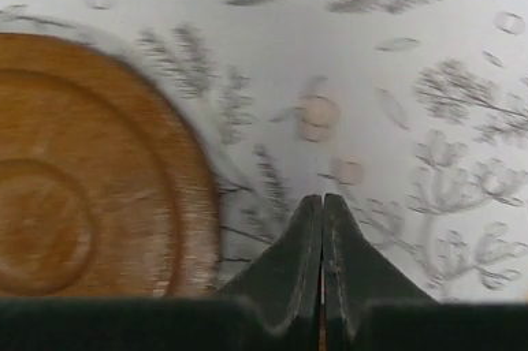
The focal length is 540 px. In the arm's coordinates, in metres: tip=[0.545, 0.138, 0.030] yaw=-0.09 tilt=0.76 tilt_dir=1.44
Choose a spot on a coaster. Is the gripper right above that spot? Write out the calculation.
Coaster: pixel (49, 176)
Going straight down, the gripper lands at: (322, 198)
Gap right in the image: about -0.075 m
Gap up in the image: about 0.009 m
Image right, in the arm's axes = (cos(yaw), sin(yaw)) = (cos(-0.09), sin(-0.09)) = (0.996, -0.090)
Image up, in the arm's axes = (-sin(yaw), cos(yaw)) = (0.090, 0.996)
Move = gap right * image right + gap up * image up = -0.075 * (0.996, -0.090) + 0.009 * (0.090, 0.996) = (-0.074, 0.016) m
Goal = tip + move = (0.545, 0.138) + (-0.074, 0.016) = (0.471, 0.154) m
Distance to move = sqrt((-0.074)^2 + 0.016^2) = 0.076 m
Lined up (within 0.02 m)? 0.076 >= 0.02, so no
